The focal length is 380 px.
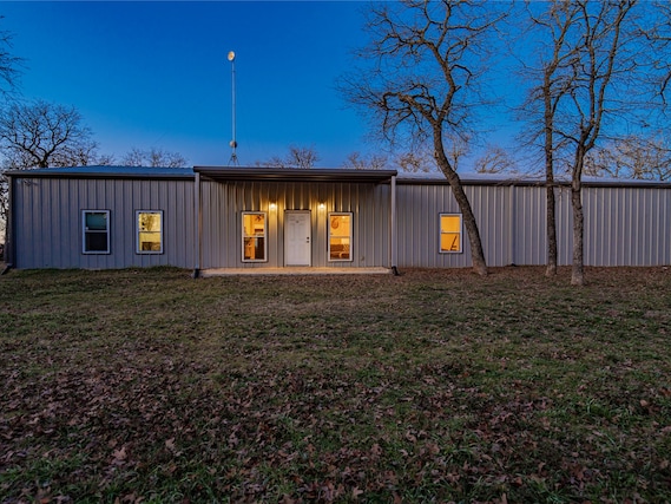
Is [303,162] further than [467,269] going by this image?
Yes

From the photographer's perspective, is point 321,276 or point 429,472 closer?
point 429,472

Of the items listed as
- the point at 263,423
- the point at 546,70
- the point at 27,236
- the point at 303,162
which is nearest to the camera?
the point at 263,423

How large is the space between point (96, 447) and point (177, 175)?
35.5ft

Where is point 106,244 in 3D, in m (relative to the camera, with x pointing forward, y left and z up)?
(12.03, 7.30, 0.23)

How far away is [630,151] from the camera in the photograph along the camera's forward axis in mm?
9552

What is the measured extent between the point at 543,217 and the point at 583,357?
10.5 metres

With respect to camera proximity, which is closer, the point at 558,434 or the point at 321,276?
the point at 558,434

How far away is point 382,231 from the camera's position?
1315 cm

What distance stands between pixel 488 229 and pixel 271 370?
11187 millimetres

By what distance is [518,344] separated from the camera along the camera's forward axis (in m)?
4.84

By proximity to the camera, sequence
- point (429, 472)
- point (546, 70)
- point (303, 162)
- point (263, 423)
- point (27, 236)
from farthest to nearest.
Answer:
point (303, 162) > point (27, 236) > point (546, 70) > point (263, 423) > point (429, 472)

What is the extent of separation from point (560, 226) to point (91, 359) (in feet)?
47.0

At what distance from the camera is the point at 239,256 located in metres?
12.7

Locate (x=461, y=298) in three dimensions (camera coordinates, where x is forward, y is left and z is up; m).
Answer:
(7.73, -2.58, -0.94)

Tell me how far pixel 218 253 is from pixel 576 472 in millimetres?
11602

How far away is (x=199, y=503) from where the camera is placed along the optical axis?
2.11m

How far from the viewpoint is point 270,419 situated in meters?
3.00

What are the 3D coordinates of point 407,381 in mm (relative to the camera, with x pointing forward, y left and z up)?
(3685, -701, -1265)

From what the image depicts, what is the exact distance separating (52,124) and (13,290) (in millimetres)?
20324

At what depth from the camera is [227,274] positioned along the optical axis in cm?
1092

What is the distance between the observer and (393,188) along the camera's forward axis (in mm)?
11260

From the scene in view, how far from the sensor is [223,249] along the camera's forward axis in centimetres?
1256
